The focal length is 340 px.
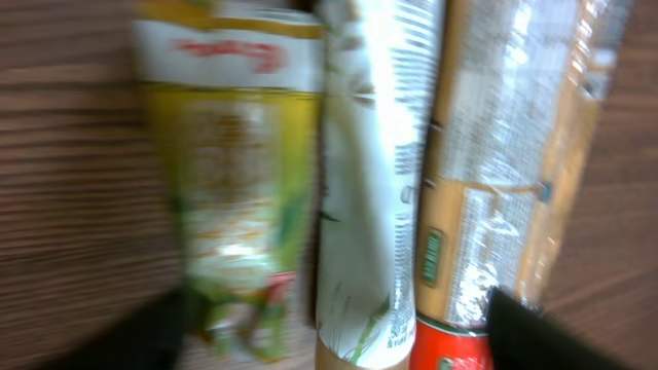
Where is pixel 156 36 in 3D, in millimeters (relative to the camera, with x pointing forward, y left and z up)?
(94, 49, 42)

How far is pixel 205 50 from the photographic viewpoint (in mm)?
96

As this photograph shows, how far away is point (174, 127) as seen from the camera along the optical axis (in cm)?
9.9

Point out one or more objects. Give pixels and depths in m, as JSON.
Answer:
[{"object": "tube", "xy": [370, 175], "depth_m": 0.117}, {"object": "blurred packet", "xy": [231, 185], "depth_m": 0.105}, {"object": "pasta pack", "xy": [514, 154], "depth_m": 0.142}]

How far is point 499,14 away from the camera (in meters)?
0.124

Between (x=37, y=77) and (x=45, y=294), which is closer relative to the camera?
(x=37, y=77)

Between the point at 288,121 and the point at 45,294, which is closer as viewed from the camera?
the point at 288,121

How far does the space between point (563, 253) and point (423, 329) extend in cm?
11.7

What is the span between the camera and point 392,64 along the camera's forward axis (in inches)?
4.24

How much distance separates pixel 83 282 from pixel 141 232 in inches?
1.40

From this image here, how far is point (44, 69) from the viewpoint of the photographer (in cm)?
12.5

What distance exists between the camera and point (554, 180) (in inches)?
6.13

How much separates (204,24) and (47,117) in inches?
3.29

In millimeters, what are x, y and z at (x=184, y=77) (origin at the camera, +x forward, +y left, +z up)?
(96, 42, 31)

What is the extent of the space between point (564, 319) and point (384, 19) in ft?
0.842

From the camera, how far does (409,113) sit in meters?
0.114

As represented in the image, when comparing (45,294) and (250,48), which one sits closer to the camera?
(250,48)

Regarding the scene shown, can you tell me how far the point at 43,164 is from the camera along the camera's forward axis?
0.134 meters
